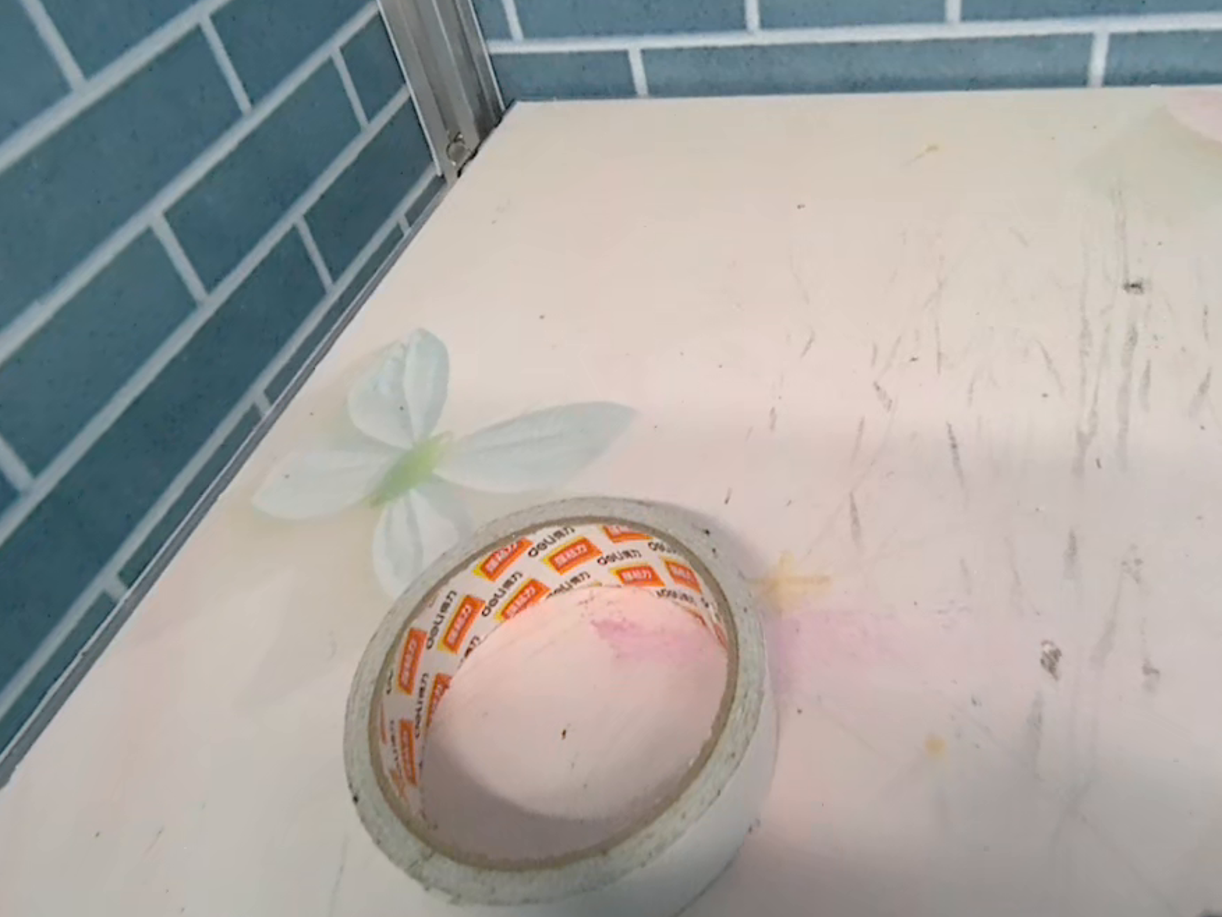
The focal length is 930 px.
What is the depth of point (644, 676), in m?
0.229
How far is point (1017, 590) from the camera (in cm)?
22.9
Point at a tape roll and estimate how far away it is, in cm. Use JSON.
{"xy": [599, 892], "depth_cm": 17.2}
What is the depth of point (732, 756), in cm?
18.4
